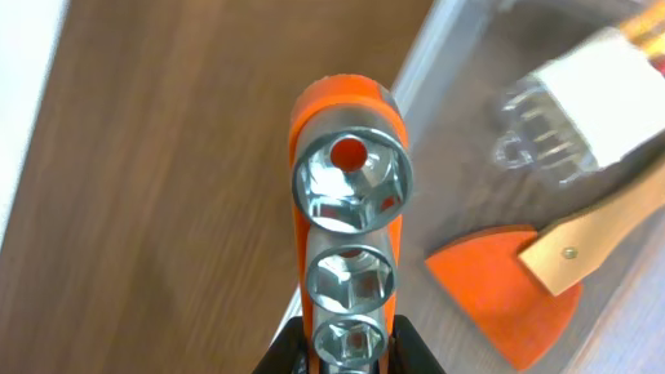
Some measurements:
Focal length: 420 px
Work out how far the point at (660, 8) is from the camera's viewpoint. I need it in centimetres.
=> about 23.6 cm
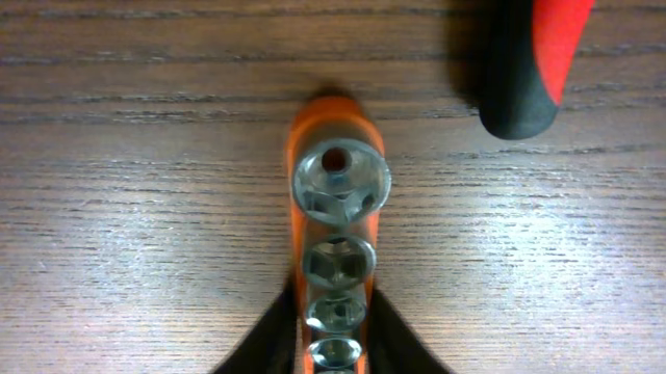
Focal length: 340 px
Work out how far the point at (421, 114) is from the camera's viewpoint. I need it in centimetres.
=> about 7.1 cm
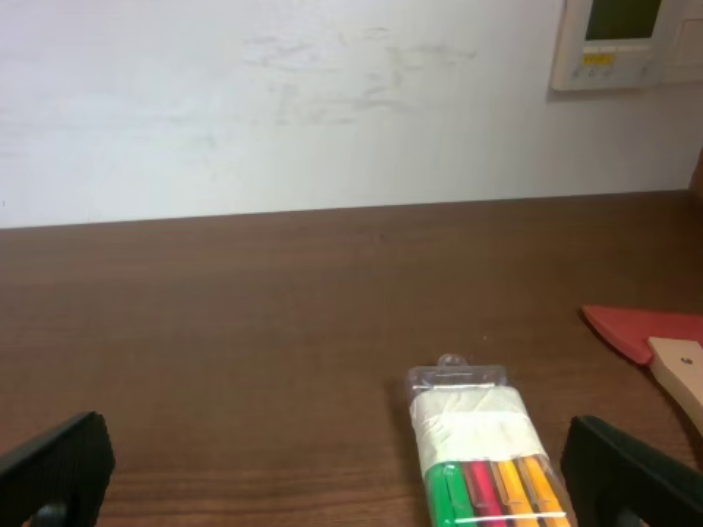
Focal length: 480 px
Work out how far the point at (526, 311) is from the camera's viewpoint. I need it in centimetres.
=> about 42.7 cm
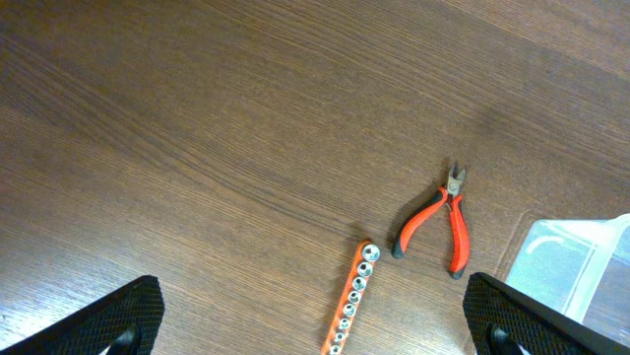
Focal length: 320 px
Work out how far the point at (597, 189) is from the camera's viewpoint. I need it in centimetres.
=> about 32.9 cm
